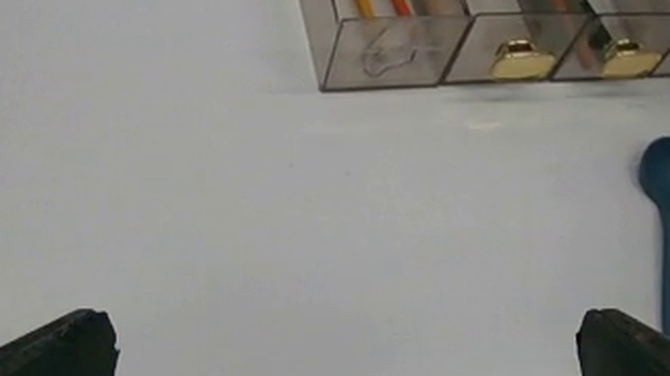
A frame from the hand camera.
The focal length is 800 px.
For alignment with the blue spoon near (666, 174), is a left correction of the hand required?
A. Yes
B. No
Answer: B. No
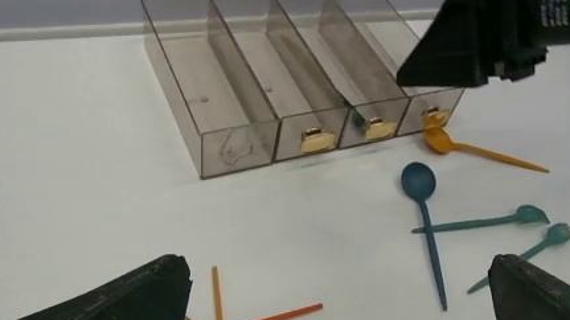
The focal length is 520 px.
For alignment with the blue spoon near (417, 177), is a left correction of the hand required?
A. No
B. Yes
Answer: A. No
